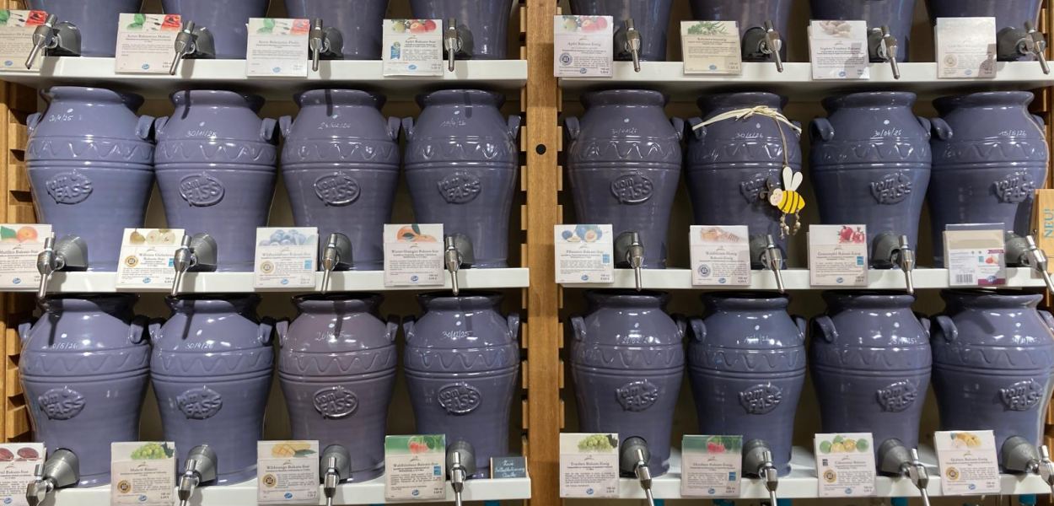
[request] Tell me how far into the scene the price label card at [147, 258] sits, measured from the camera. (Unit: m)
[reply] Roughly 1.35 metres
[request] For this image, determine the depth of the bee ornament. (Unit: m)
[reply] Roughly 1.41 metres
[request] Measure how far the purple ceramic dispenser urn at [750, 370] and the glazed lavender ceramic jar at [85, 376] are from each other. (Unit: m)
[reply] Roughly 1.19 metres
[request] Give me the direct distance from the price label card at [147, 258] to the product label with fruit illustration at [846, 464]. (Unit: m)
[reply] Roughly 1.30 metres
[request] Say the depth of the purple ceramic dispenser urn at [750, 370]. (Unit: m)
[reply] Roughly 1.40 metres
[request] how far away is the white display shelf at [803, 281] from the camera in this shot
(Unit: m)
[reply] Roughly 1.43 metres
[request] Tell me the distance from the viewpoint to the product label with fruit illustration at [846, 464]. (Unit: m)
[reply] Roughly 1.40 metres
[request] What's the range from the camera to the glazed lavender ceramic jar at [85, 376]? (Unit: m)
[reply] Roughly 1.37 metres
